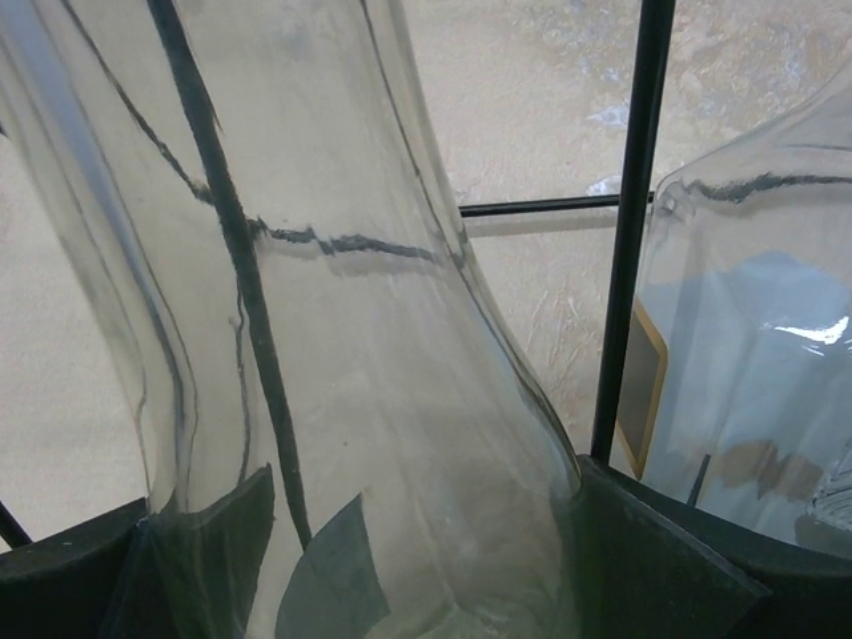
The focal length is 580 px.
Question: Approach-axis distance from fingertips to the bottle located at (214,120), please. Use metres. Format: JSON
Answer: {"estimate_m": 0.188}

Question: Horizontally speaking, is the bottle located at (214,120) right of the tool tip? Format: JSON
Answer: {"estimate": false}

